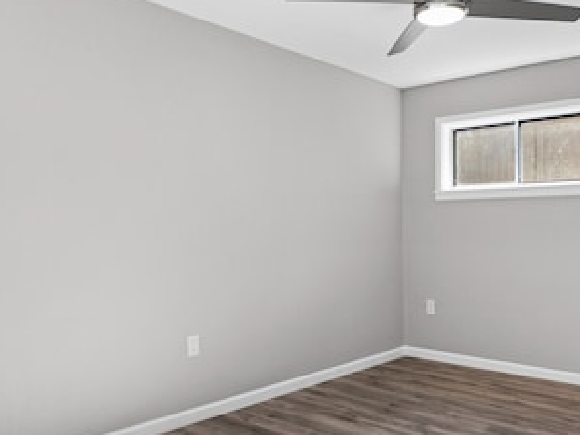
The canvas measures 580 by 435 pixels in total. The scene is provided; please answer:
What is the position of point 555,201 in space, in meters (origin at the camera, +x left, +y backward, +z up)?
(-1.97, -4.33, 0.11)

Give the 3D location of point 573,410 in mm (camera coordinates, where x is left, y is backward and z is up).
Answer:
(-1756, -3572, -1200)

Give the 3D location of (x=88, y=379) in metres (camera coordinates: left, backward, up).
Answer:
(1.01, -2.95, -0.82)

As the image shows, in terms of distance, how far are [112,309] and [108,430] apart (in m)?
0.62

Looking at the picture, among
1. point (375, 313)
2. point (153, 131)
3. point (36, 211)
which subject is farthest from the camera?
point (375, 313)

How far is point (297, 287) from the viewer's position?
415cm

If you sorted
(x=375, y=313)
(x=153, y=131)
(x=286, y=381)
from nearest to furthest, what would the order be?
(x=153, y=131) < (x=286, y=381) < (x=375, y=313)

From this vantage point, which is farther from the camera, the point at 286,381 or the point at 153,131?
the point at 286,381

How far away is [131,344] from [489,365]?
9.40ft

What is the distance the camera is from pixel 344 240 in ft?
15.0

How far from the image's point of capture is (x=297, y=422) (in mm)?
3423

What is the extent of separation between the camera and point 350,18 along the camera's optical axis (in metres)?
3.49

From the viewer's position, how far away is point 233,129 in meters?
3.73

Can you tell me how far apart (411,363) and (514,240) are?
130 centimetres

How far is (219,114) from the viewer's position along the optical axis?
3.64 m

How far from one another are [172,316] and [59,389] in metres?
0.72

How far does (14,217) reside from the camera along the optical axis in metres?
2.71

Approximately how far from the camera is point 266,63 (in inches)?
156

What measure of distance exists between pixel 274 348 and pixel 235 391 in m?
0.42

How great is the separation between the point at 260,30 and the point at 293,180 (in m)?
1.03

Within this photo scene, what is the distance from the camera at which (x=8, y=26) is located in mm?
2726

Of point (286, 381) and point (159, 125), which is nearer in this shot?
point (159, 125)

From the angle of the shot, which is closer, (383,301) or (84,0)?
(84,0)
